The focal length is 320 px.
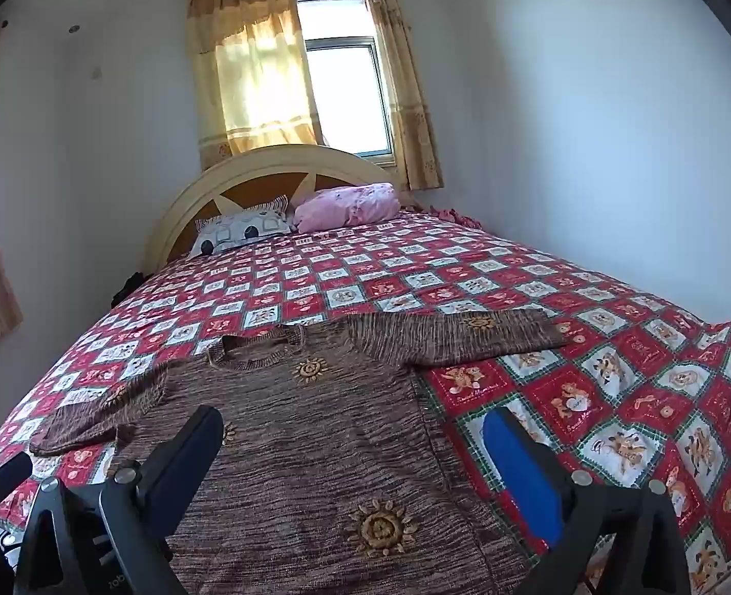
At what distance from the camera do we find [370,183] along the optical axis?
6.360 ft

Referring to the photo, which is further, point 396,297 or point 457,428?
point 396,297

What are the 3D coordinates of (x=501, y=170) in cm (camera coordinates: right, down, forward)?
(97.5, -91.1, 197.1)

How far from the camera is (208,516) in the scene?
0.705 ft

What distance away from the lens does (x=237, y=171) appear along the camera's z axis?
1.751m

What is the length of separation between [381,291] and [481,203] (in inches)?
74.88

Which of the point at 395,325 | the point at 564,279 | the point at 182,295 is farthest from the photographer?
the point at 182,295

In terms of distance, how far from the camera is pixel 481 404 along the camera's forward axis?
31.4 cm

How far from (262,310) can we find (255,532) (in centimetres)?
52.9

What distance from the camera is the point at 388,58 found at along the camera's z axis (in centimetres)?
166.5

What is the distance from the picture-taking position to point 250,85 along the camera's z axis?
1.607 metres

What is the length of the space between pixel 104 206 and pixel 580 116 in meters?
3.015

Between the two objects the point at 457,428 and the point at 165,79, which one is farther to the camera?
the point at 165,79

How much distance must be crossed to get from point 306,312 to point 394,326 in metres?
0.212

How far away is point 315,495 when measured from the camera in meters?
0.238

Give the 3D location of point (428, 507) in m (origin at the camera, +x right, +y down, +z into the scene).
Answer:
(0.054, 0.170, 0.213)

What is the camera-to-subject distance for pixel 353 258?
0.981 metres

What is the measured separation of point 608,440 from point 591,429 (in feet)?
0.084

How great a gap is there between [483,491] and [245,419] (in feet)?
0.922

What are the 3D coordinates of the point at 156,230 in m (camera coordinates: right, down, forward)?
(-1.378, -0.471, 1.729)

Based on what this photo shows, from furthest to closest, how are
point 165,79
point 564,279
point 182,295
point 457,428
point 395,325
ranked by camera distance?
point 165,79, point 182,295, point 564,279, point 395,325, point 457,428

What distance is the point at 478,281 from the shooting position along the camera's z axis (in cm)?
68.5

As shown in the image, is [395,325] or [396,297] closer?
[395,325]
